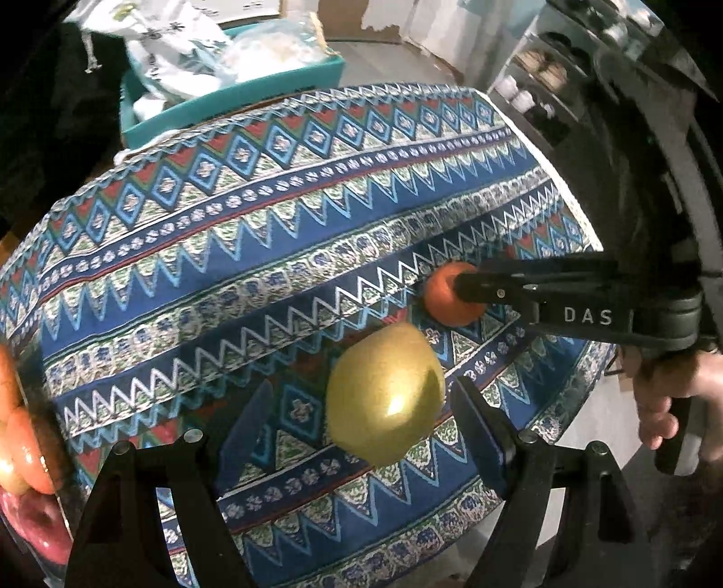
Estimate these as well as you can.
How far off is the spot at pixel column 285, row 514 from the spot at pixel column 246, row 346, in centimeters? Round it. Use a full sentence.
The distance from the spot at pixel column 246, row 346 to the spot at pixel column 285, row 514 is 11 centimeters.
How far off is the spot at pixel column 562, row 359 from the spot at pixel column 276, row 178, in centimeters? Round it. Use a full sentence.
The distance from the spot at pixel column 276, row 178 to the spot at pixel column 562, row 359 is 30 centimeters.
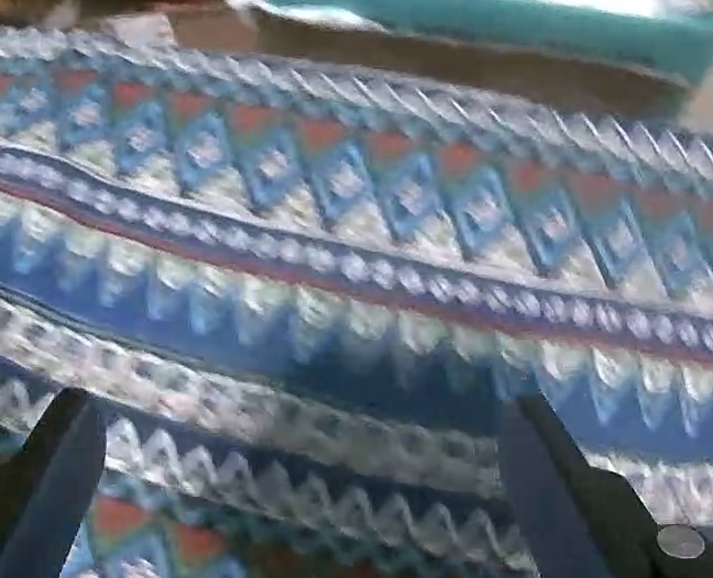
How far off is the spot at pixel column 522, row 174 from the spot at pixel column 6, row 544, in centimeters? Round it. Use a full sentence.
The distance from the spot at pixel column 6, row 544 to the spot at pixel column 522, row 174 is 30 centimeters.
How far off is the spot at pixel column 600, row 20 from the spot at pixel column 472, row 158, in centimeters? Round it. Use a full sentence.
The distance from the spot at pixel column 472, row 158 to the spot at pixel column 600, row 20 is 18 centimeters.
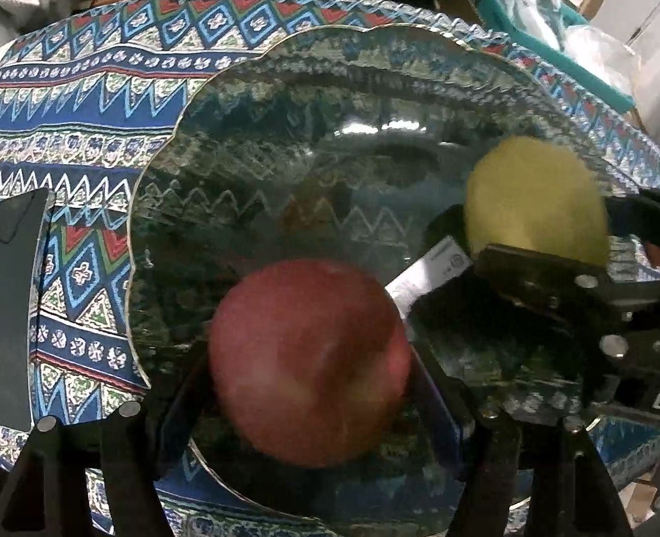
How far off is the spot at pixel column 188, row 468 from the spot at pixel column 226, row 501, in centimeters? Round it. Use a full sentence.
The distance from the spot at pixel column 226, row 501 to the spot at pixel column 188, row 468 is 2 centimeters.
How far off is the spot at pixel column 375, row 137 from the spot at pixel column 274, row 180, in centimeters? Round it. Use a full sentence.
The distance from the spot at pixel column 274, row 180 to the spot at pixel column 375, row 137 is 7 centimeters.
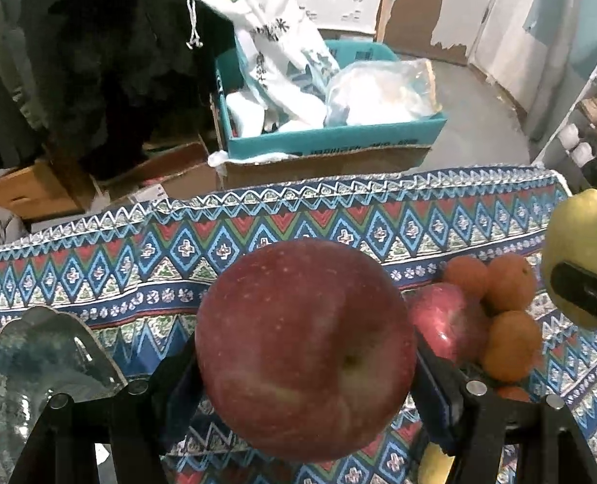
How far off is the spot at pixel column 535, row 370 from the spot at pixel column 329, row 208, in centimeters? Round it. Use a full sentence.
The distance from the spot at pixel column 329, row 208 to the spot at pixel column 535, row 370 is 28 centimeters.
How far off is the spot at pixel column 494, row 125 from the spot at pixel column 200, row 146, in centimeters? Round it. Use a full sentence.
The distance from the spot at pixel column 200, row 146 to the spot at pixel column 494, row 125 is 122 centimeters.
